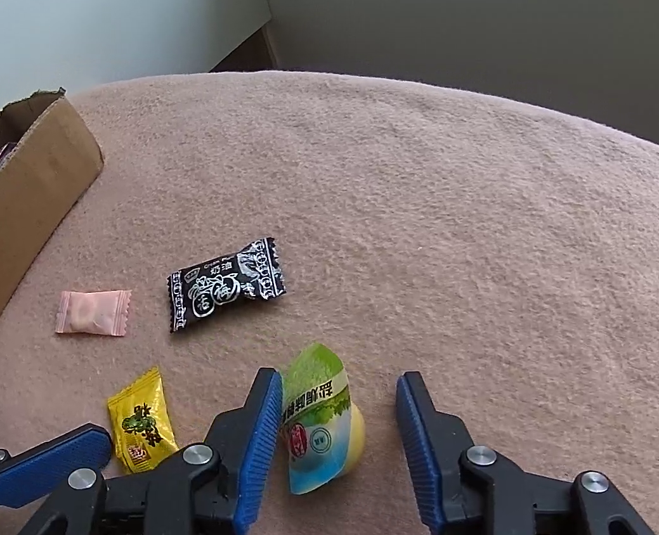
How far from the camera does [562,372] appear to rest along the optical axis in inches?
4.38

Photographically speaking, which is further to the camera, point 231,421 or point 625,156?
point 625,156

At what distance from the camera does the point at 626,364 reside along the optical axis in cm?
10.6

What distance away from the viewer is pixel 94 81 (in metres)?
0.375

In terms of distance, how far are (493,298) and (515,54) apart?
56.0cm

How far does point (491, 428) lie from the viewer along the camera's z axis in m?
0.108

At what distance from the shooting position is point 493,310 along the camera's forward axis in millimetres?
129

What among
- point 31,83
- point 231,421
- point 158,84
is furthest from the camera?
point 31,83

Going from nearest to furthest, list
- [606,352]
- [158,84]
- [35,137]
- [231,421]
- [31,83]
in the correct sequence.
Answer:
[231,421]
[606,352]
[35,137]
[158,84]
[31,83]

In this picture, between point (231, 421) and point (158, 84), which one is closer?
point (231, 421)

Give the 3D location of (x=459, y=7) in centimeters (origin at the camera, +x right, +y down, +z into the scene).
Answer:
(19.6, -40.1, 47.9)

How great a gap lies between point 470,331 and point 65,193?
0.240m

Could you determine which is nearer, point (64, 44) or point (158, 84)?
point (158, 84)

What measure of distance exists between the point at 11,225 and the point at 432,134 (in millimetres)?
239

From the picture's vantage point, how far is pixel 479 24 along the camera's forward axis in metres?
0.487

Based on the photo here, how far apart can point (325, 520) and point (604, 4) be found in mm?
651

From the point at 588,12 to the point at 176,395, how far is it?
0.648 meters

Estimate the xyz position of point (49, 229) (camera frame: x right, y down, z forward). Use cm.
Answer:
(-17.7, -2.6, 20.0)

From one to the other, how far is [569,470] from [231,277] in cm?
13.8

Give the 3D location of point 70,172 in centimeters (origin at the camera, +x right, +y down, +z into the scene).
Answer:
(-16.4, -6.2, 20.2)

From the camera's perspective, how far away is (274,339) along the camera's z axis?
13.9cm

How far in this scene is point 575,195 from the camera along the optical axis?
147mm

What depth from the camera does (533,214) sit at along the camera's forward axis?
0.146 meters
